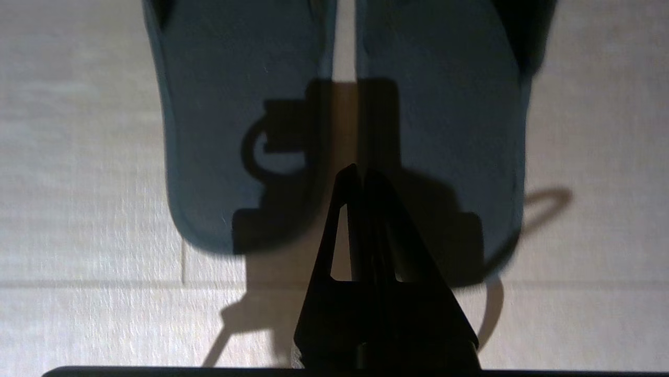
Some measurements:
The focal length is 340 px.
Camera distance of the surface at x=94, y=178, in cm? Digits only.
17
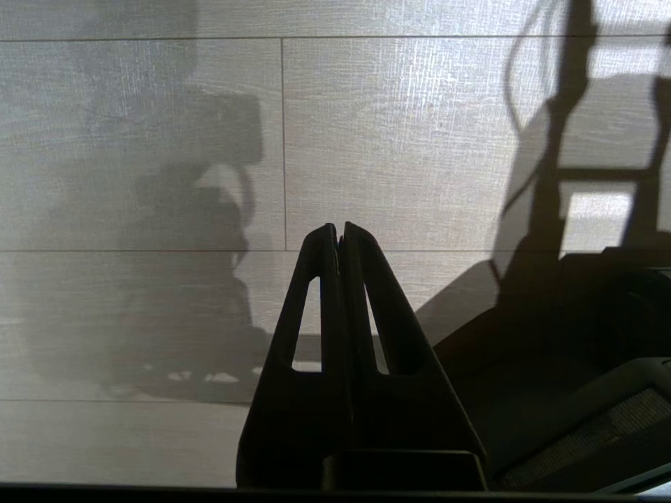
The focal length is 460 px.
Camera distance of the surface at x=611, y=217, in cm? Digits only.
46
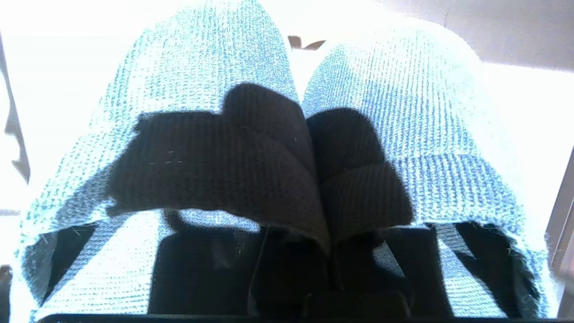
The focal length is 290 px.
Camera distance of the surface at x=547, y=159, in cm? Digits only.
47
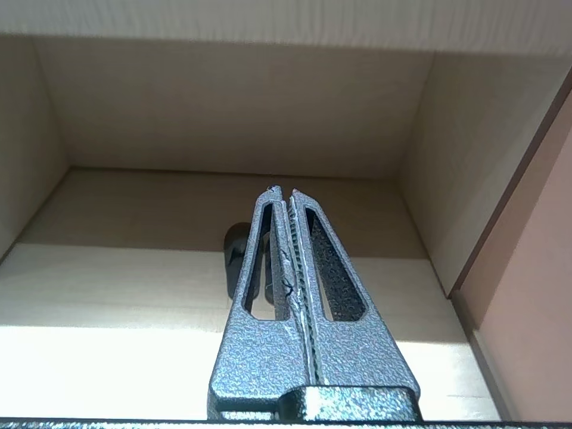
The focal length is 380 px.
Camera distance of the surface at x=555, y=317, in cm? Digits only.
67
